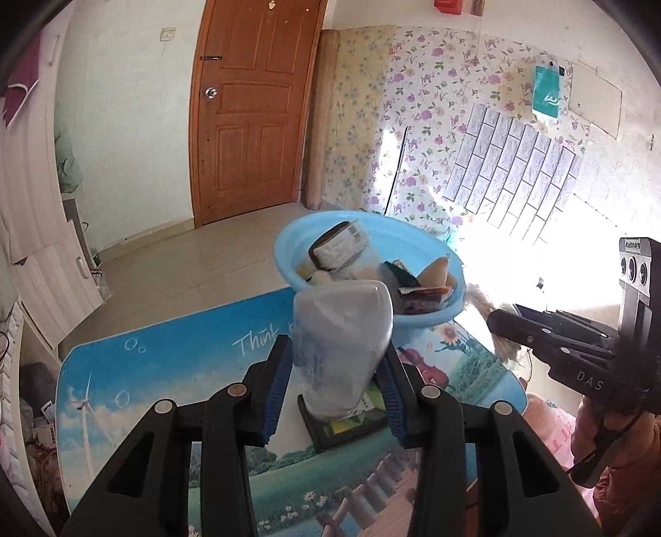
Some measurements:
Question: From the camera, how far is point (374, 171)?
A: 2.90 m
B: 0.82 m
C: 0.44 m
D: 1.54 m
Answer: D

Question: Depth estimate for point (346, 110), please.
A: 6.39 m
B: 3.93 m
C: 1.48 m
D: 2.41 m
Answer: C

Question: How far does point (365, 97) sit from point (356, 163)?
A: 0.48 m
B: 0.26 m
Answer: A

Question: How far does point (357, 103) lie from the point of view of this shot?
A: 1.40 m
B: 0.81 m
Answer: A

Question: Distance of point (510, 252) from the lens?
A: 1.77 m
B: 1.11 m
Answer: B

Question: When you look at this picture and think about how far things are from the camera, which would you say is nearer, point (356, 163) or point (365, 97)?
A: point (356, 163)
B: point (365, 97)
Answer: B

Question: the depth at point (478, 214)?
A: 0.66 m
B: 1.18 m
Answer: B

